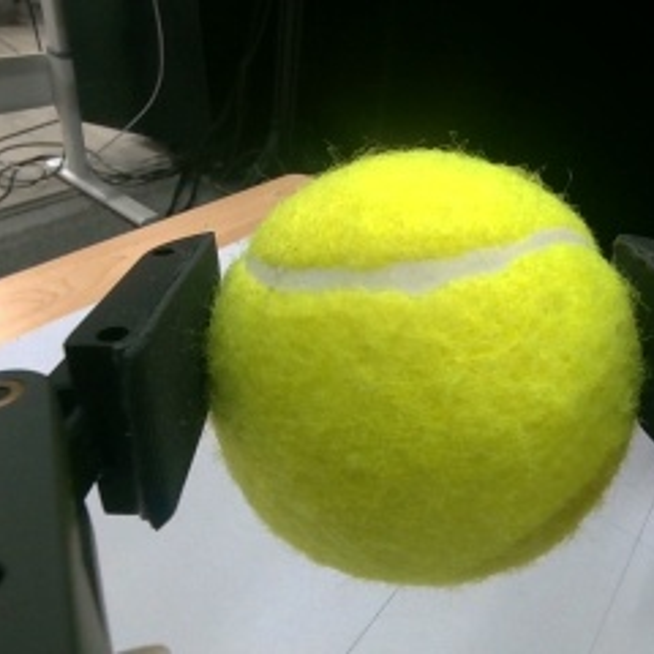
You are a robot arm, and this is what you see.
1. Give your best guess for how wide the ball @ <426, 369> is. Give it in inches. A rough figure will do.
2
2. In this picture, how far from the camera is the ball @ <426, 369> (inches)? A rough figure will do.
2
